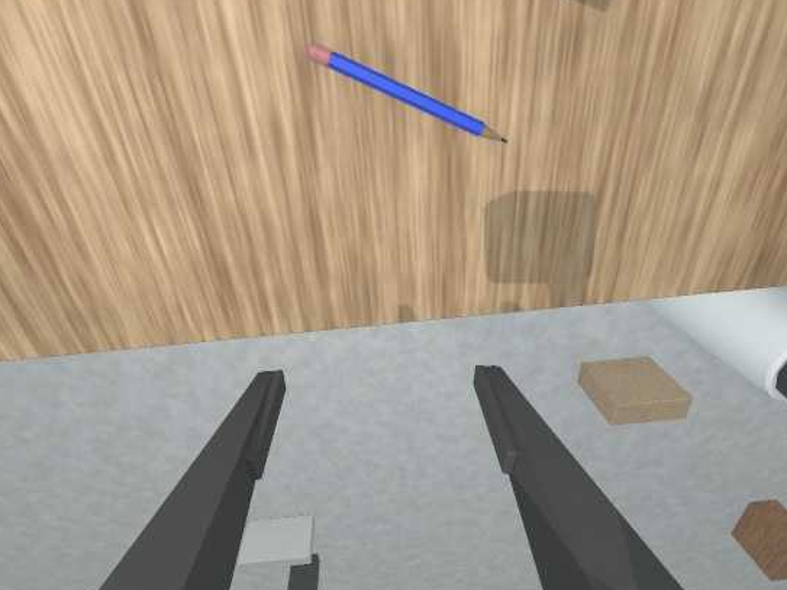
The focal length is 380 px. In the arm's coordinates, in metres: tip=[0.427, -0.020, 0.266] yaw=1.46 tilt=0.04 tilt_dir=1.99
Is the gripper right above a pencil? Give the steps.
Pencil: at (399, 92)
Where the gripper would land: (364, 199)
Offset right in the picture: about 0.024 m
Offset up in the picture: about 0.070 m
Picture right, in the arm's axes = (cos(yaw), sin(yaw)) = (cos(1.46), sin(1.46)) = (0.111, 0.994)
Picture up, in the arm's axes = (-sin(yaw), cos(yaw)) = (-0.994, 0.111)
Move = offset right * picture right + offset up * picture up = 0.024 * (0.111, 0.994) + 0.070 * (-0.994, 0.111) = (-0.067, 0.032) m
Goal = tip + move = (0.427, -0.020) + (-0.067, 0.032) = (0.360, 0.012) m
Distance to move = sqrt((-0.067)^2 + 0.032^2) = 0.074 m
Lined up (within 0.02 m)? 0.074 >= 0.02, so no
